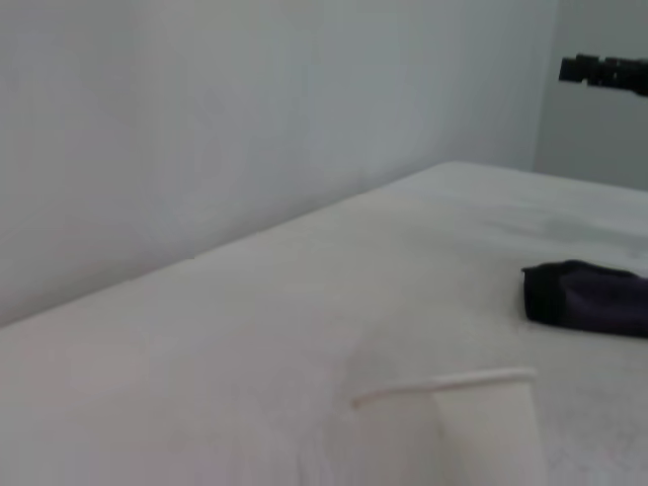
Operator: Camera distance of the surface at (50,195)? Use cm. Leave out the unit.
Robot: 40.0
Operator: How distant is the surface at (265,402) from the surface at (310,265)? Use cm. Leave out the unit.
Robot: 19.3
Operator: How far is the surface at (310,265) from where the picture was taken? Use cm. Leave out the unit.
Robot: 51.9
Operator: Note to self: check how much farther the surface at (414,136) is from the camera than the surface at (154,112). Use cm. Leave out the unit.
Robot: 32.4
